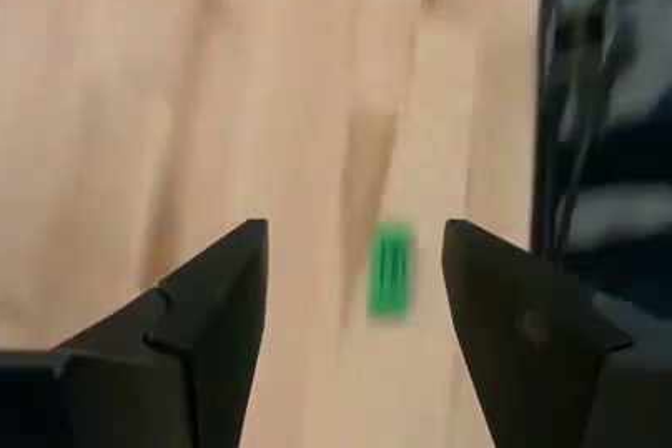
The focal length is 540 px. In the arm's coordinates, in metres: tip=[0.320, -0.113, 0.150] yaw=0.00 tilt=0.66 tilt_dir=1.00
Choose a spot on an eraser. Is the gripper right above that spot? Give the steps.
Eraser: at (391, 270)
Going straight down, the gripper lands at: (204, 252)
Gap right in the picture: about 0.106 m
Gap up in the picture: about -0.010 m
Picture right, in the arm's axes = (cos(yaw), sin(yaw)) = (cos(0.00), sin(0.00)) = (1.000, 0.000)
Picture up, in the arm's axes = (-sin(yaw), cos(yaw)) = (0.000, 1.000)
Move = gap right * picture right + gap up * picture up = 0.106 * (1.000, 0.000) + (-0.010) * (0.000, 1.000) = (0.106, -0.010) m
New position = tip + move = (0.320, -0.113) + (0.106, -0.010) = (0.426, -0.123) m
Length of the move = sqrt(0.106^2 + (-0.010)^2) = 0.106 m
Lined up (within 0.02 m)? 0.106 >= 0.02, so no
